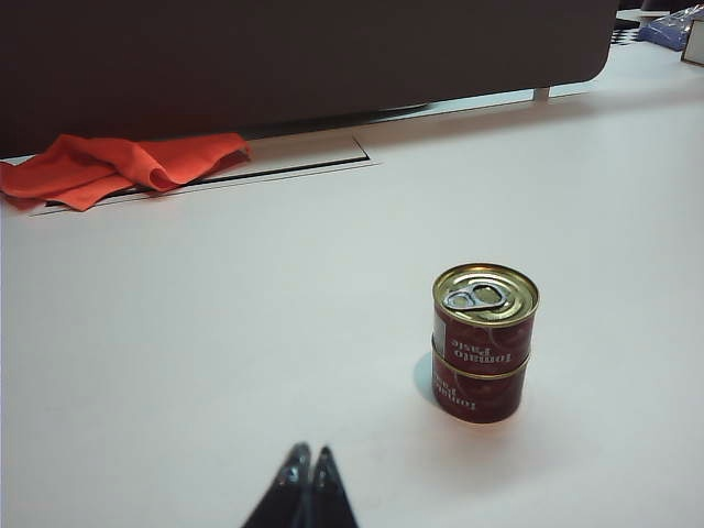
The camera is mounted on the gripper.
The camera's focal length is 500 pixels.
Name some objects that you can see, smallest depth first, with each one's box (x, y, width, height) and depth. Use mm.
1. tomato paste can: [432, 263, 107, 159]; 249 mm
2. red cloth: [0, 133, 249, 78]; 615 mm
3. black monitor: [0, 0, 617, 157]; 617 mm
4. blue plastic bag: [638, 4, 66, 47]; 1053 mm

